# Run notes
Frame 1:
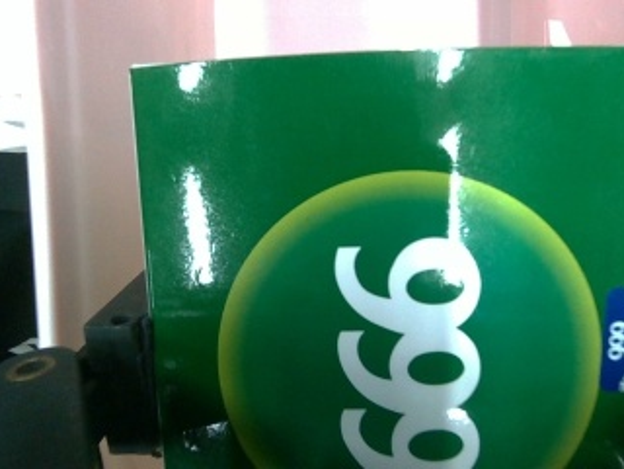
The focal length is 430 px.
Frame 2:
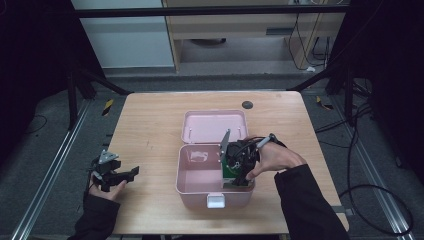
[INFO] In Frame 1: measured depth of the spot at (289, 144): 6.3 centimeters
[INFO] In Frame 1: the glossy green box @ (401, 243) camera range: 6.3 centimeters
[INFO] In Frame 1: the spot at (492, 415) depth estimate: 6.6 centimeters
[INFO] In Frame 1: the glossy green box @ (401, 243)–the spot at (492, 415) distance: 3.2 centimeters
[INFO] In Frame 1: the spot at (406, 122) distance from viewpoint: 6.0 centimeters
